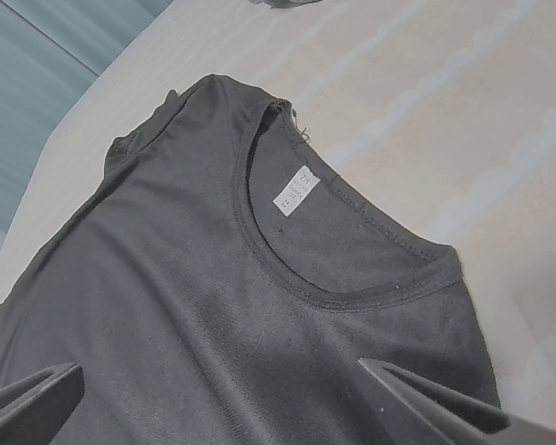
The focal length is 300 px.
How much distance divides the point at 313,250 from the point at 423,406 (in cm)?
10.7

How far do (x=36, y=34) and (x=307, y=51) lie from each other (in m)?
1.585

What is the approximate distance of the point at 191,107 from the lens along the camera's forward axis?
312 mm

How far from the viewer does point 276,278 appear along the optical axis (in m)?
0.170

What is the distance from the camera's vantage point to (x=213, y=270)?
19.6cm

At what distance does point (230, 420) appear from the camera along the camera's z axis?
0.459ft

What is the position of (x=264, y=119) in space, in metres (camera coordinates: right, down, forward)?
(-0.009, -0.085, 0.240)

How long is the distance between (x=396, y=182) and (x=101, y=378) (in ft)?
0.855

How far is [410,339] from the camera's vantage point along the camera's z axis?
0.123 meters

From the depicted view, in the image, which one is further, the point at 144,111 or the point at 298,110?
the point at 144,111

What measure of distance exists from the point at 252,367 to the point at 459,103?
0.631ft

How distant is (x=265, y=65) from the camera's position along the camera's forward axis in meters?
0.291

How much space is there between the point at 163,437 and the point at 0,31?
5.992 feet

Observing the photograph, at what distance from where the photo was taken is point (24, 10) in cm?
88.0

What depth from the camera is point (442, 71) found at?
0.589 feet

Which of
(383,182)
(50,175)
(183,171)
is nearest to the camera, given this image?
(383,182)

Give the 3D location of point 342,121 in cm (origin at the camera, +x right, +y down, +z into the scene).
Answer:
(4.6, -6.9, 20.4)

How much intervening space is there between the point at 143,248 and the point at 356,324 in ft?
0.634

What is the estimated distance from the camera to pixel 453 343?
0.374 ft

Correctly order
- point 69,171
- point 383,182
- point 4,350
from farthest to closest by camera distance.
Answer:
point 69,171 → point 4,350 → point 383,182

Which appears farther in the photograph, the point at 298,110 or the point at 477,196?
the point at 298,110

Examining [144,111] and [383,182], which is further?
[144,111]

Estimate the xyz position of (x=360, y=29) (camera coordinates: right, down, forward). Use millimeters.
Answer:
(80, -170, 241)
